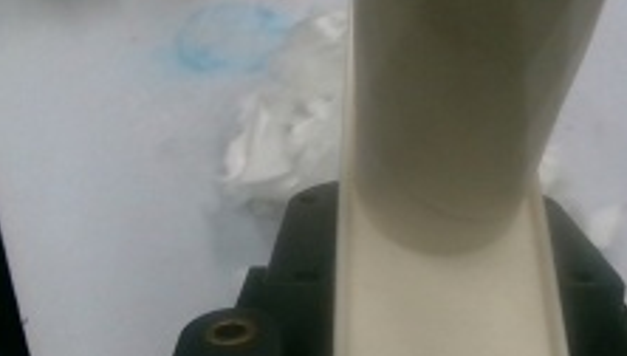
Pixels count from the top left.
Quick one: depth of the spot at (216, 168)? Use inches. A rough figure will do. 9 inches, roughly.
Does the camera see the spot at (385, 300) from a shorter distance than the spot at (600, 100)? Yes.
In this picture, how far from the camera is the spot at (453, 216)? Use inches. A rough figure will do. Approximately 3 inches.
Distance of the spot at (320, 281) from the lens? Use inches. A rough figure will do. Depth: 3 inches.
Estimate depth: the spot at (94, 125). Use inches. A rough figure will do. Close to 10 inches.
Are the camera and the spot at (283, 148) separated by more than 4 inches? Yes.
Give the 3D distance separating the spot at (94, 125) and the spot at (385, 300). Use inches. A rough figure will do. I get 8 inches.
